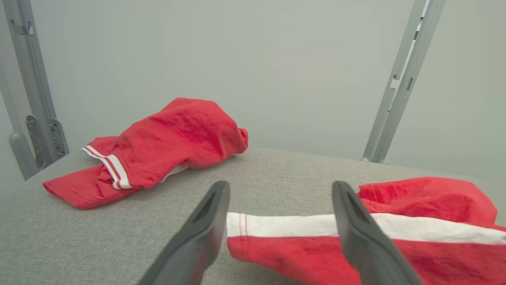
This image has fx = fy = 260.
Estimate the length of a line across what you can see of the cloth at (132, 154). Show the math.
True span ≈ 23.8 cm
Opposite edges: (45, 187), (231, 118)
Span in the image = √((231 − 45)² + (187 − 118)²) = 198 px
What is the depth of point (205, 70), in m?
0.692
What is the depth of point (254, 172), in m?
0.386
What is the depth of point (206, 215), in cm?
8.6
